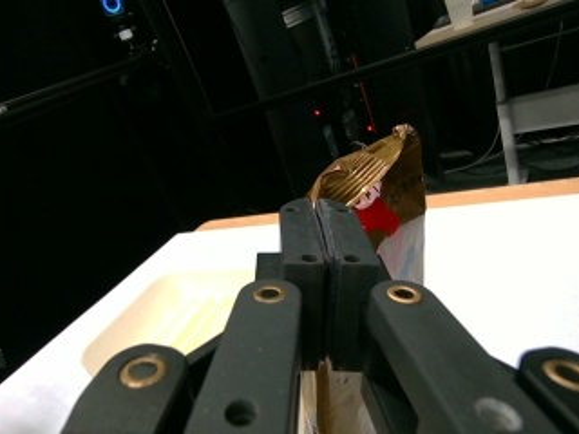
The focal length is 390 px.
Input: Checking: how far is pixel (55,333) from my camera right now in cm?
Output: Looks like 118.8 cm.
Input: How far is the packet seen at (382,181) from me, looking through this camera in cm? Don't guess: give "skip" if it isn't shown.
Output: 14.3 cm.
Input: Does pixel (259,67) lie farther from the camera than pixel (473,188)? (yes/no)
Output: no
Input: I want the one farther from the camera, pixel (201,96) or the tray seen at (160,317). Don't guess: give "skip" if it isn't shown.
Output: Pixel (201,96) is further away.
